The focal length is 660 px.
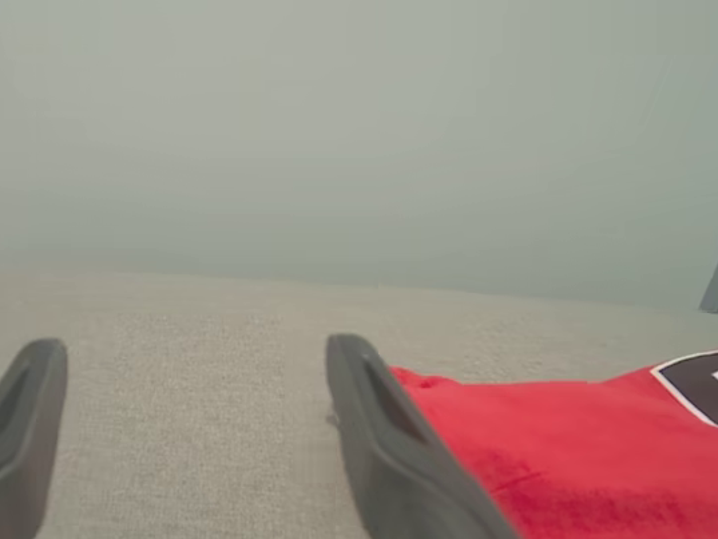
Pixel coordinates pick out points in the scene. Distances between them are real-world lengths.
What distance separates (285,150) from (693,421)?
1.844 feet

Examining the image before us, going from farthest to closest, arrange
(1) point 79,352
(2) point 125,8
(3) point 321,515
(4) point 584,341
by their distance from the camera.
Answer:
(2) point 125,8, (4) point 584,341, (1) point 79,352, (3) point 321,515

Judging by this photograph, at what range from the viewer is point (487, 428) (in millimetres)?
299

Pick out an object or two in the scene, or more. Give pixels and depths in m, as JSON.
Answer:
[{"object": "garment", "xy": [635, 494], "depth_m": 0.276}]

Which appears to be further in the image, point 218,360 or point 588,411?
point 218,360

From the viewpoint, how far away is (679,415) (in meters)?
0.316

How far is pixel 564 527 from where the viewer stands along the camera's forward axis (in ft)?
0.891

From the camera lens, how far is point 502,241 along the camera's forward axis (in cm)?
87.4

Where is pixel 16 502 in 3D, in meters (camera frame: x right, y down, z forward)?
(-0.038, 0.027, 0.067)

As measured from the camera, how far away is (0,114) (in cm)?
70.7

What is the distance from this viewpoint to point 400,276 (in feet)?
2.844

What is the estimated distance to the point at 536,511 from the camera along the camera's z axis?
0.896 feet

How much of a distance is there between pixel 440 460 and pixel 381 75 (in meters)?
0.731

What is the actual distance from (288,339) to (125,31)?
46.8 cm

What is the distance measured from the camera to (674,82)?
0.835m

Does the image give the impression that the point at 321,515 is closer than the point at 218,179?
Yes

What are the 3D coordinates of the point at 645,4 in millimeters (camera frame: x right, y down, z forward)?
(300, -283, 798)

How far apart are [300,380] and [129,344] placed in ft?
0.350
